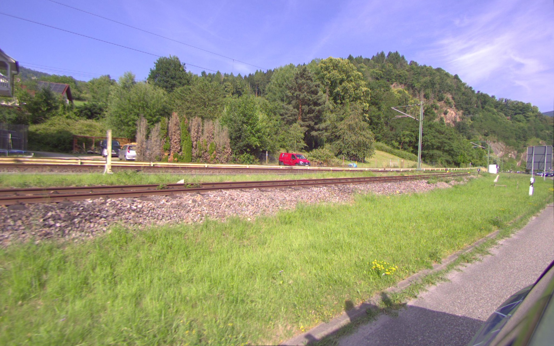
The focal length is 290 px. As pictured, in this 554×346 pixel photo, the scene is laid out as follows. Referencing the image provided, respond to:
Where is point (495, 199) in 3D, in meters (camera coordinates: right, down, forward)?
(9.66, 1.27, 12.43)

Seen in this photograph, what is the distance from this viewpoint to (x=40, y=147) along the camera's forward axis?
3495cm

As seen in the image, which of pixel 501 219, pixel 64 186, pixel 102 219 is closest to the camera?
pixel 102 219

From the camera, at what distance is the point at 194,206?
20.3 ft

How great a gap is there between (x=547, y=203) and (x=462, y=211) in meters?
8.54

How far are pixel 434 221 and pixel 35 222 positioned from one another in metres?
8.11

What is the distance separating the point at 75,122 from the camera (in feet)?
128

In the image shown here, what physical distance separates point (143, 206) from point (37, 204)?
1.67m

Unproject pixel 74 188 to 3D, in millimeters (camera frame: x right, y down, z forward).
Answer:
(-4812, 438, 6916)

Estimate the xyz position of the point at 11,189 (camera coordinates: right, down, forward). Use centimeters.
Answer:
(-561, 40, 613)

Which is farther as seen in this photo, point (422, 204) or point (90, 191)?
point (422, 204)

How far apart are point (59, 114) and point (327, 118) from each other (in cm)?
4811

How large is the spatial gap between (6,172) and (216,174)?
24.9ft

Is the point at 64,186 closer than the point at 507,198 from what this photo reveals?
Yes

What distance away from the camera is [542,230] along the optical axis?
24.2ft

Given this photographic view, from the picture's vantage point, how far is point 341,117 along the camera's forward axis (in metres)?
72.4

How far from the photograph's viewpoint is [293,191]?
856cm

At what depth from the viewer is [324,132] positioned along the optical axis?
2302 inches

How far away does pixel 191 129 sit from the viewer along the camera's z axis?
2479cm

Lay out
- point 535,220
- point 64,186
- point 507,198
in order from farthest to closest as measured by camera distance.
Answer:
point 507,198 > point 535,220 > point 64,186

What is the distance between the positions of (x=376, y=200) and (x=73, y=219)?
850cm

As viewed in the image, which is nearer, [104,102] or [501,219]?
[501,219]

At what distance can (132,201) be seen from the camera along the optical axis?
5.74 m
